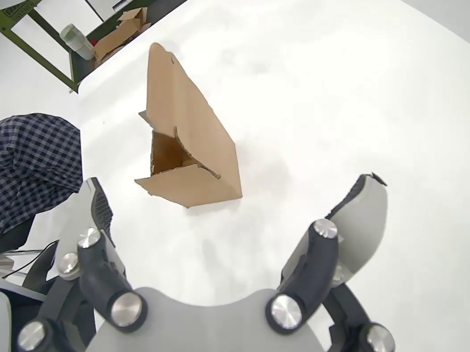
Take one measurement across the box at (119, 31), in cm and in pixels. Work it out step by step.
Physical size: about 27.3 cm
Opposite edges: (94, 52), (147, 11)
Size in the image = sqrt((147 - 94)^2 + (52 - 11)^2) = 67 px
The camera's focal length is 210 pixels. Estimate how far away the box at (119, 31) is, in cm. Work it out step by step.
Depth = focal length * physical size / size in the image = 210 * 27.3 / 67 = 85.6 cm
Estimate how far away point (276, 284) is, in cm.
21.5
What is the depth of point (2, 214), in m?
0.586
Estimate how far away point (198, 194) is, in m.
0.238
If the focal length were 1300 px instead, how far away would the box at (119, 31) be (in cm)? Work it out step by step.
Depth = focal length * physical size / size in the image = 1300 * 27.3 / 67 = 529.7 cm
